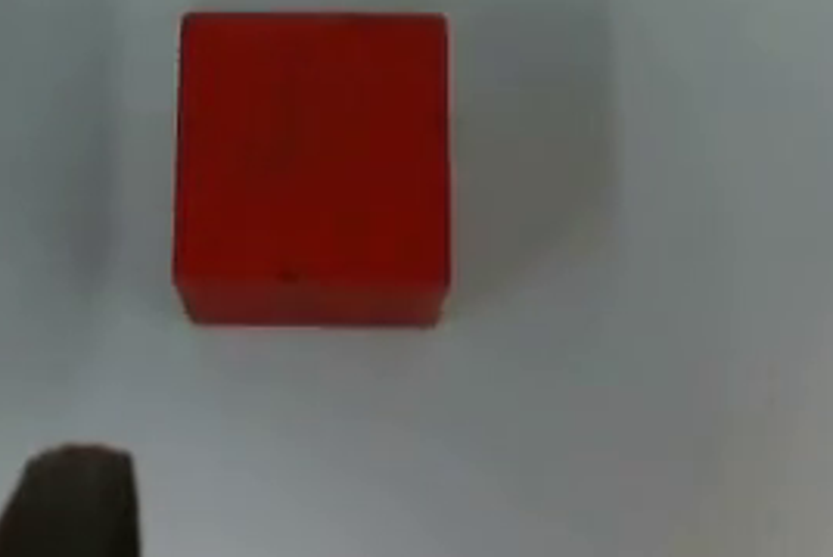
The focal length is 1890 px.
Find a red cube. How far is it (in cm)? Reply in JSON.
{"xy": [312, 163], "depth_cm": 33.4}
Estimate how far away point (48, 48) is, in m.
0.397
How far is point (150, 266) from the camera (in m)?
0.381
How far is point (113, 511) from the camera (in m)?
0.105
